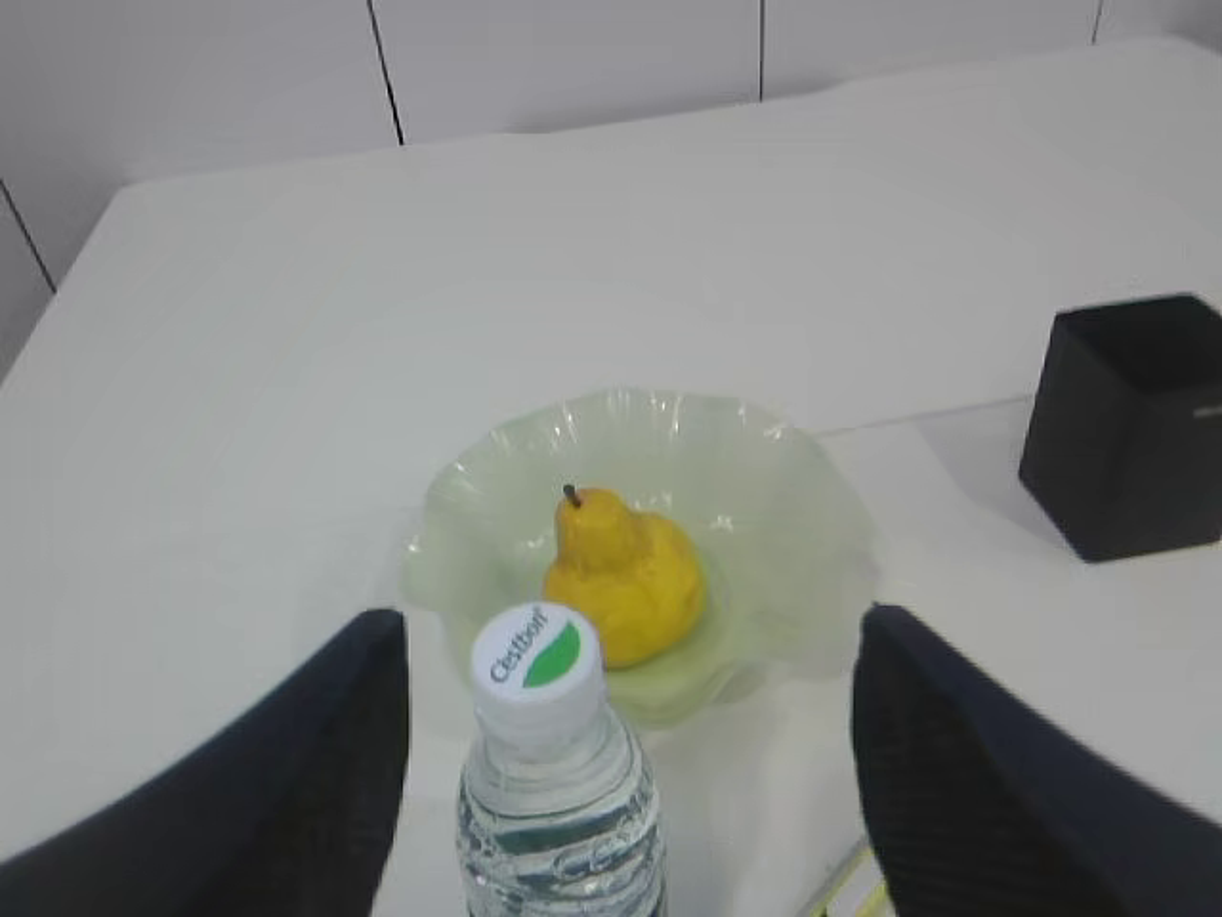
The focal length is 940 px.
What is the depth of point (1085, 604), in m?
0.453
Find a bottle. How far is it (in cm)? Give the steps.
Pixel: (558, 797)
Edge pixels: (468, 759), (644, 759)
Apparent span = 644 - 468 = 176 px
Physical span: about 4.7 cm
Depth = focal length * physical span / apparent span = 940 * 4.7 / 176 = 25.1 cm
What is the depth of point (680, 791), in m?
0.391
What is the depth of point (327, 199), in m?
0.915
